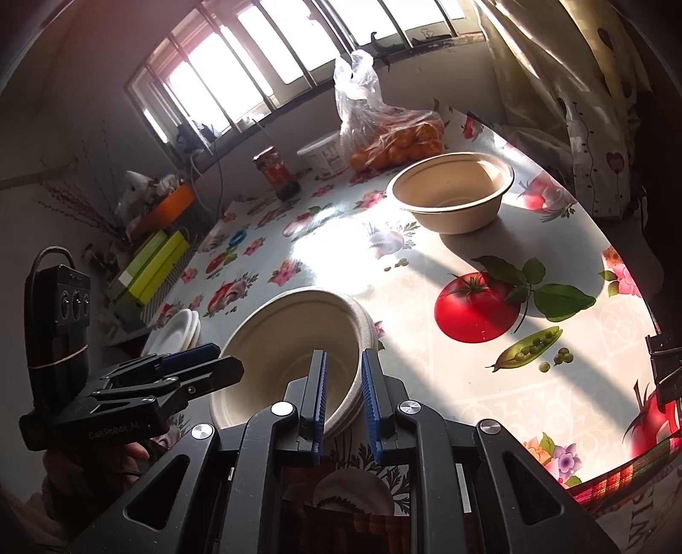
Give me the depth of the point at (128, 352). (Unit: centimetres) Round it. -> The camera is 94 centimetres from the point at (128, 352).
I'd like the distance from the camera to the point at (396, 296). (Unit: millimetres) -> 227 millimetres from the camera.
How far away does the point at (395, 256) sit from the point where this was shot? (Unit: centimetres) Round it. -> 27 centimetres, roughly.
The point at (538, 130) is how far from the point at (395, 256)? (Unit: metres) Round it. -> Just about 0.57 metres.
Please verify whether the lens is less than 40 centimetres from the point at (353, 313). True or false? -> True.
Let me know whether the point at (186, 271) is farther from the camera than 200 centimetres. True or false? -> False.
